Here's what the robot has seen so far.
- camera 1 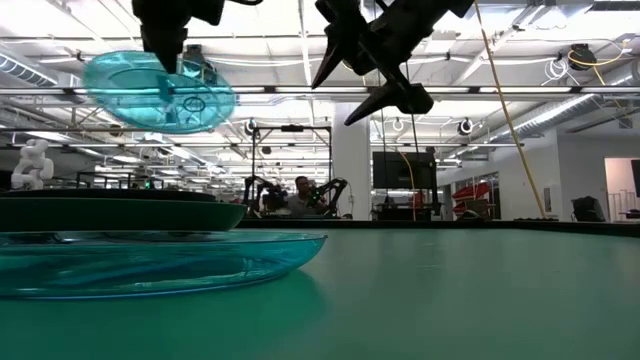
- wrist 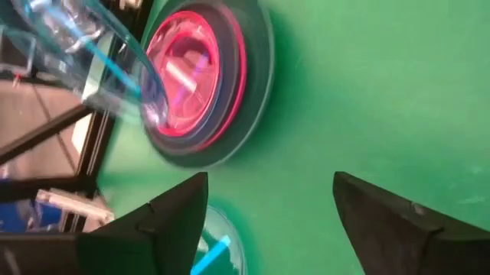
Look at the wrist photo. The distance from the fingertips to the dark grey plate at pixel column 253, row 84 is 18.3 cm.
